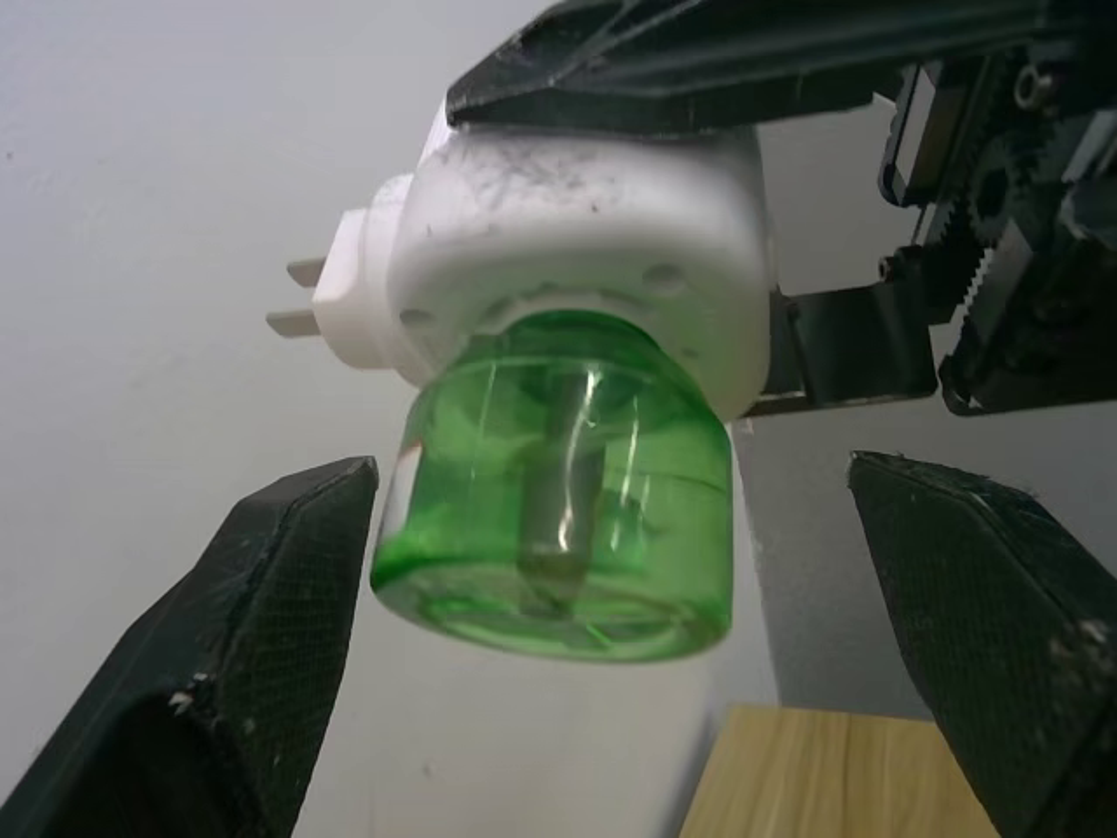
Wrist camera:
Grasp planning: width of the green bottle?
4.2 centimeters, roughly.
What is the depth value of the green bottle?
The green bottle sits about 7.6 centimeters away.
